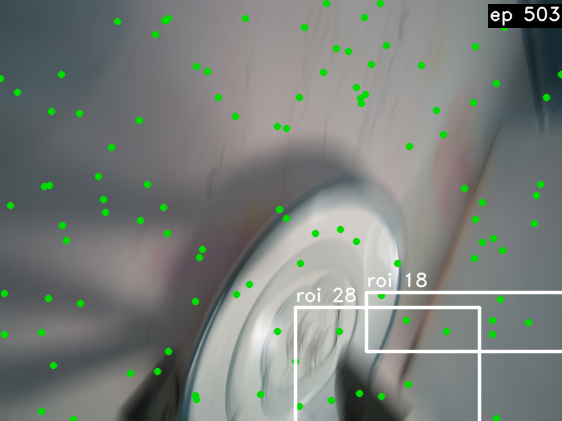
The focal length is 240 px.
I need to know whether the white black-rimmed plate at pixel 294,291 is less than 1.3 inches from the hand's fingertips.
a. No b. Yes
a
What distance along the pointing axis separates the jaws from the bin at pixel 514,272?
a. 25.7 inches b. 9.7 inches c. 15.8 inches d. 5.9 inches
d
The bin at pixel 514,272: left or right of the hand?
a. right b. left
a
